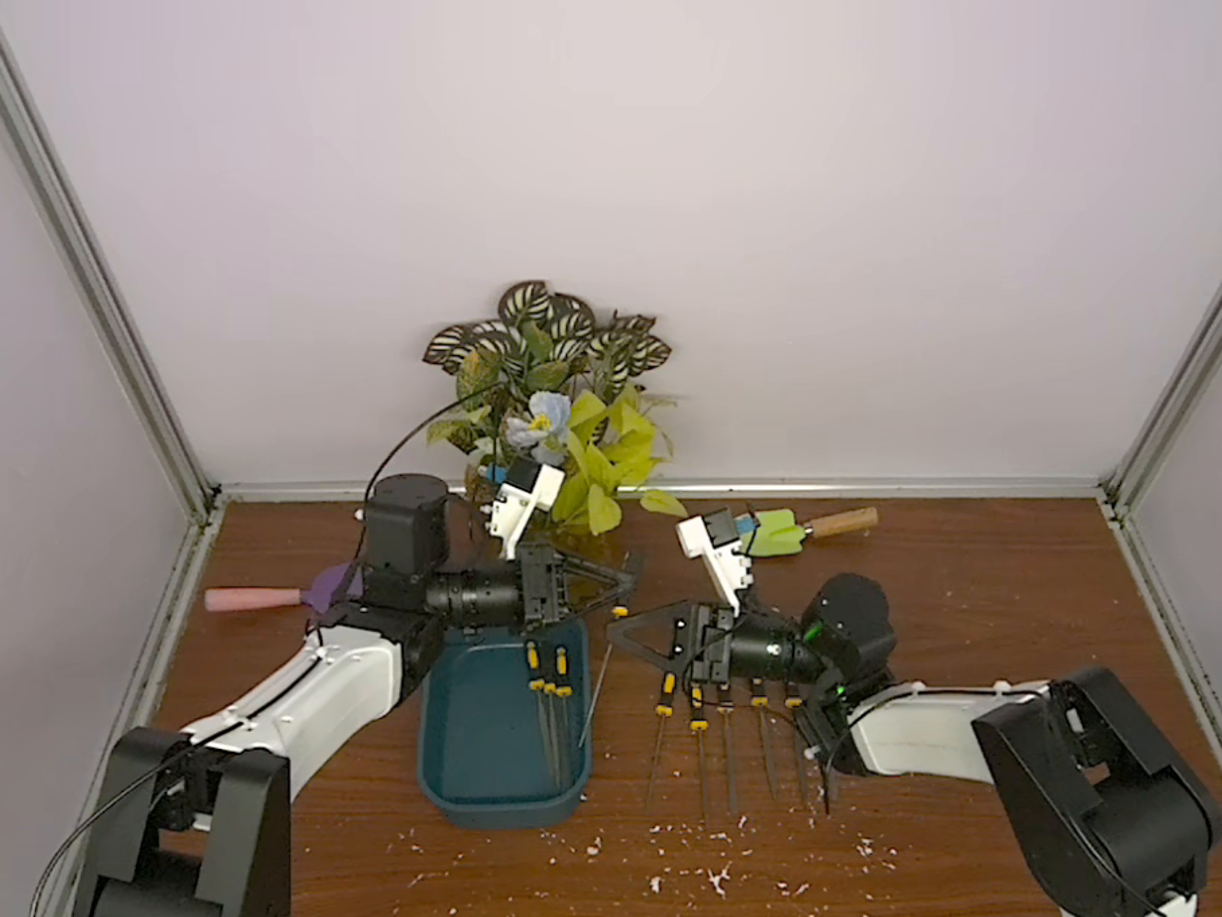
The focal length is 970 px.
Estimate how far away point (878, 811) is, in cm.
96.0
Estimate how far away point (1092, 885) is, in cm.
53.9
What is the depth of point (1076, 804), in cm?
55.1
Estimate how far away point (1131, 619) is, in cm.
113.2
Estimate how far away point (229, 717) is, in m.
0.555
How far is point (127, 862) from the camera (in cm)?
49.8
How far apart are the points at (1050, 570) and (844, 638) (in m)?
0.553
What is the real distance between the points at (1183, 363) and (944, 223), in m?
0.366
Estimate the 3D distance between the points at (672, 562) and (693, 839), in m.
0.352
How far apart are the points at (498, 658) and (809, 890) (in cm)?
40.4
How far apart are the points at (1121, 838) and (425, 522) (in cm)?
50.2
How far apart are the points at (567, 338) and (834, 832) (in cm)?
57.5
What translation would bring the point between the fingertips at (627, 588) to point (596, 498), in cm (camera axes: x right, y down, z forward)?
-2.7, -8.4, 8.0
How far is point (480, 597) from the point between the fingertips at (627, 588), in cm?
13.0
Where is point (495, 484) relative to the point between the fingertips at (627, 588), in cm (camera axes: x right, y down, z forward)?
-11.1, -8.7, -1.7
